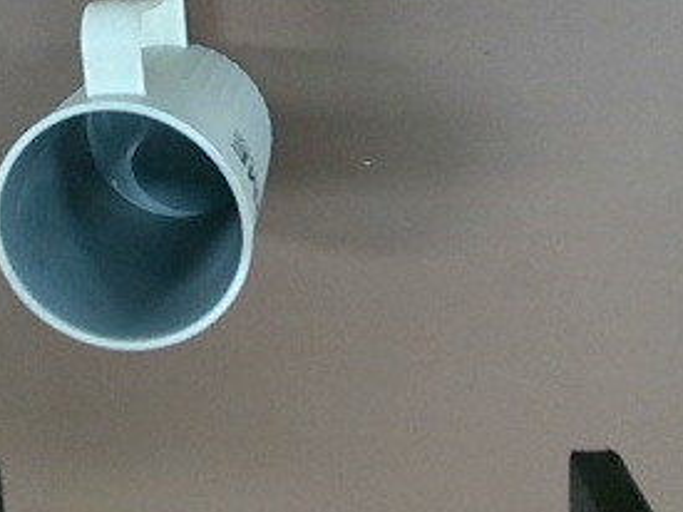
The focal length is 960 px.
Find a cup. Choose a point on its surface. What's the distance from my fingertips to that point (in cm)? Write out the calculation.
Where the fingertips would meet: pixel (290, 468), depth ≈ 16.4 cm
Cup: pixel (125, 202), depth ≈ 39.8 cm
Ahead = object depth − fingertip depth = 39.8 − 16.4 = 23.4 cm
Right of the fingertips ≈ -8.4 cm
Down from the fingertips ≈ -2.5 cm
Distance = √(ahead² + right² + down²) = √(23.4² + (-8.4)² + (-2.5)²) = 25.0 cm
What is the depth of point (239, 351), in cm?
42.4
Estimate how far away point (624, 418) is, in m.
0.430
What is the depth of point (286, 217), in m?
0.405
